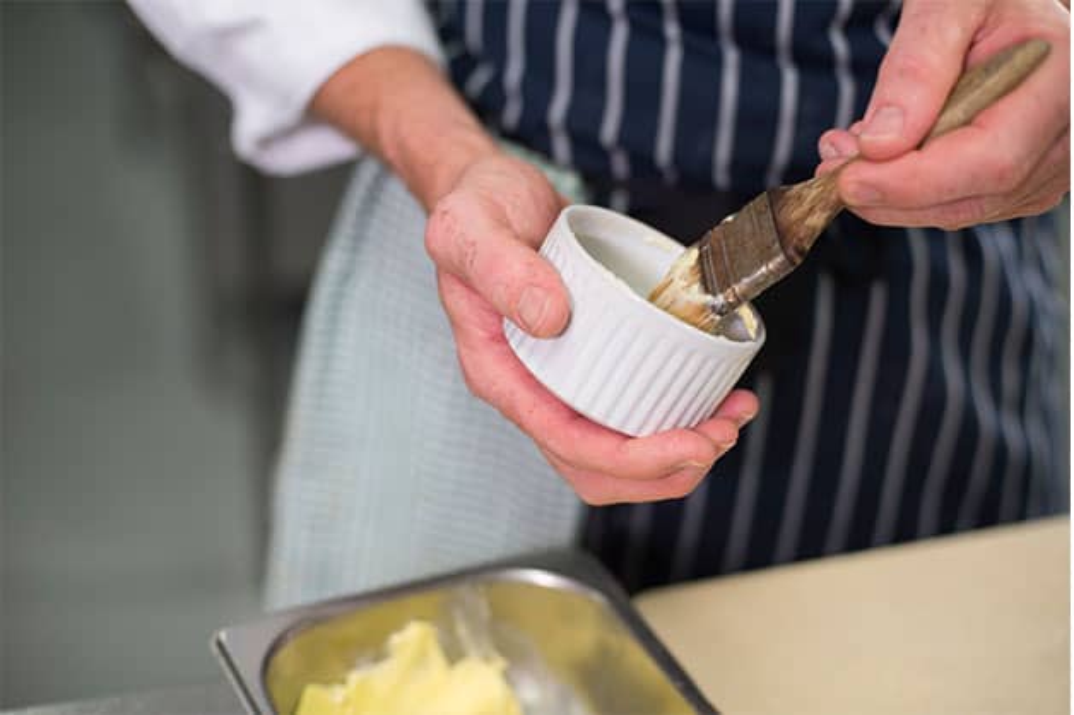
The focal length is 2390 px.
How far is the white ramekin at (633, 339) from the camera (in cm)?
92.4
